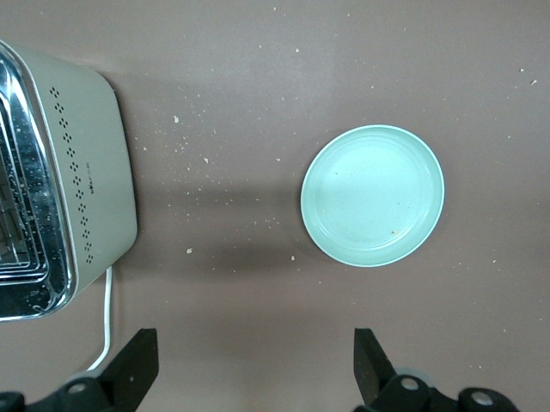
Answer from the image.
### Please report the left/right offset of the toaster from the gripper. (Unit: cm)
Left by 17.7 centimeters

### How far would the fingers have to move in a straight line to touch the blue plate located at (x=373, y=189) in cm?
Roughly 35.1 centimeters

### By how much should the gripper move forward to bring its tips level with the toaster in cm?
Roughly 13.4 centimeters

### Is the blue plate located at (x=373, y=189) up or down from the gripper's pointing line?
Up

